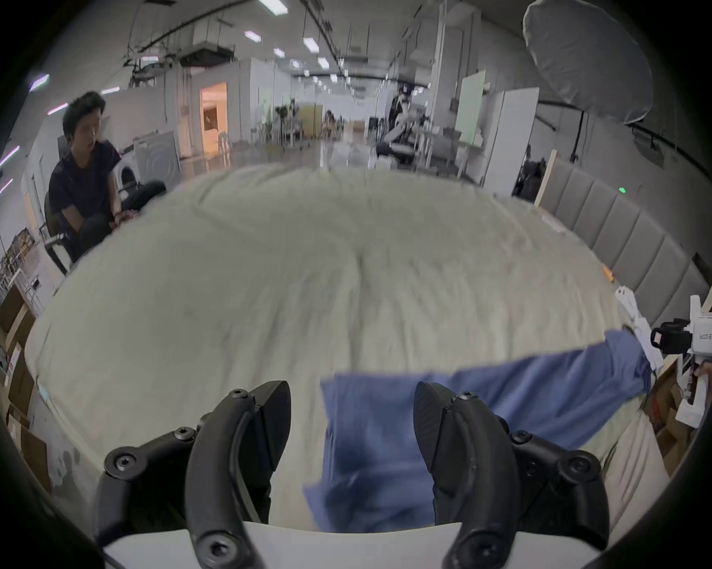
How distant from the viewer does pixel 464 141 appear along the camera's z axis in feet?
9.801

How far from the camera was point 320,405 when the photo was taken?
17.5cm

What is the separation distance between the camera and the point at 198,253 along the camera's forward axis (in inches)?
12.80

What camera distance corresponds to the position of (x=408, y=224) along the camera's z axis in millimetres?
464

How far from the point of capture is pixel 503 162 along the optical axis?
2.328m

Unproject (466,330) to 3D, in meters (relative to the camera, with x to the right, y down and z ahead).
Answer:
(0.142, 0.059, 0.254)

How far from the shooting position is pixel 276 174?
733 mm

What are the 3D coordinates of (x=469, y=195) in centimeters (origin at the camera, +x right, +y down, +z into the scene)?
(46.2, -36.4, 76.3)

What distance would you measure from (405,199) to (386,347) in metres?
0.494

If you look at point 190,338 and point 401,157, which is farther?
point 401,157

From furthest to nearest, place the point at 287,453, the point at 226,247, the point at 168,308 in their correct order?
the point at 226,247 → the point at 168,308 → the point at 287,453

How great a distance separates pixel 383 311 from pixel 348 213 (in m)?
0.285

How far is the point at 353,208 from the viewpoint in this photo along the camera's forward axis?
50.0cm

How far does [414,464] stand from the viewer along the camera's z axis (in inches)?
5.43

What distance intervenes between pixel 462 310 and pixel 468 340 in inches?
2.01

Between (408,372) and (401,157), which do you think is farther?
(401,157)

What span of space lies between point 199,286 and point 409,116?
163.69 inches

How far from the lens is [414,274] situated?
330 millimetres

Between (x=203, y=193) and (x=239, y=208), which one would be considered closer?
(x=239, y=208)

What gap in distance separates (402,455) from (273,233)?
0.392m

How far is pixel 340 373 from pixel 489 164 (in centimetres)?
388.4

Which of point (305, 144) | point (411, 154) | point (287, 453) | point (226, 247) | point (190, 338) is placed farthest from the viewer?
point (305, 144)

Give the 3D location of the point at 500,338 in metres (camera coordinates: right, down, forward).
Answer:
(0.196, 0.072, 0.246)
